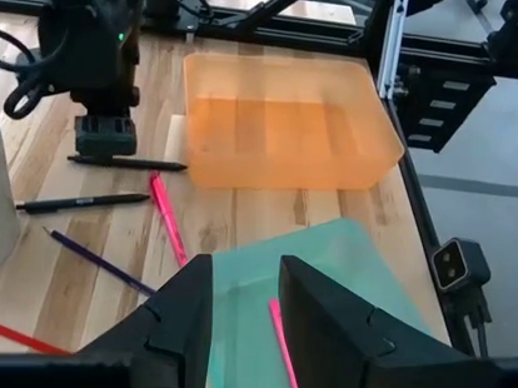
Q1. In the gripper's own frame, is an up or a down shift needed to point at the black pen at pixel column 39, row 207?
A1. Go down.

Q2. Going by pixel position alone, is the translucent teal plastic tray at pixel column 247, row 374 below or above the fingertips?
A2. In the photo, the translucent teal plastic tray at pixel column 247, row 374 is below the fingertips.

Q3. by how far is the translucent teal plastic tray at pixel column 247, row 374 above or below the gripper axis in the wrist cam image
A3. I'd say 21.4cm down.

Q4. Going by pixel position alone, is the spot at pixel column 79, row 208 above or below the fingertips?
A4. The spot at pixel column 79, row 208 appears above the fingertips in the picture.

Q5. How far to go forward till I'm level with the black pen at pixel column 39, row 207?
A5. The black pen at pixel column 39, row 207: 32.0cm.

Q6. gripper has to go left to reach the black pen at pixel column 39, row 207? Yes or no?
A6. Yes.

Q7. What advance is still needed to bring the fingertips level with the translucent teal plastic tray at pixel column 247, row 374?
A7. Estimated 19.5cm.

